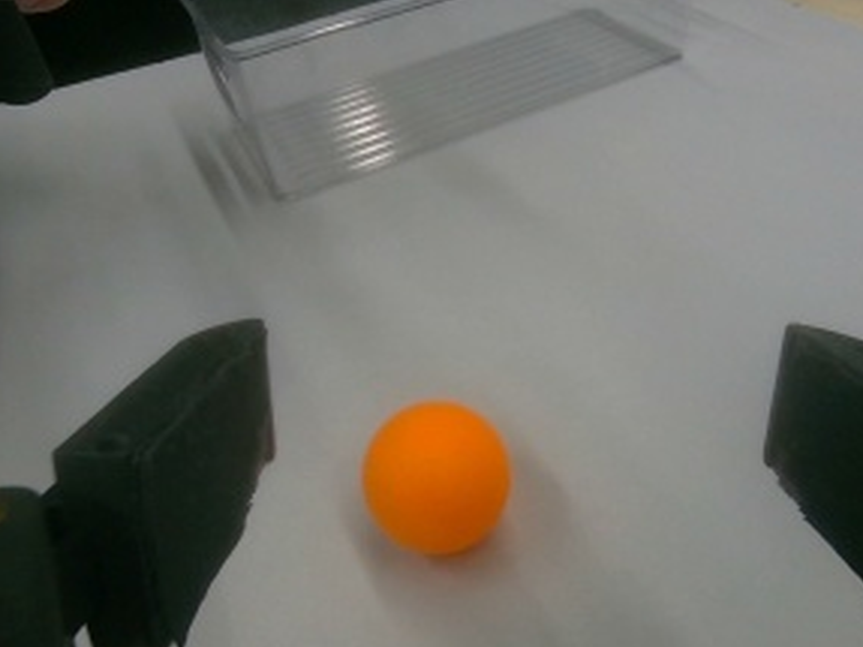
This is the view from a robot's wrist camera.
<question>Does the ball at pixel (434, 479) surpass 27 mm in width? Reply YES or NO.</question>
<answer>YES.</answer>
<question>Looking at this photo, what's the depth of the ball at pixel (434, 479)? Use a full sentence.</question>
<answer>In camera coordinates, the ball at pixel (434, 479) has a depth of 6.3 in.</answer>
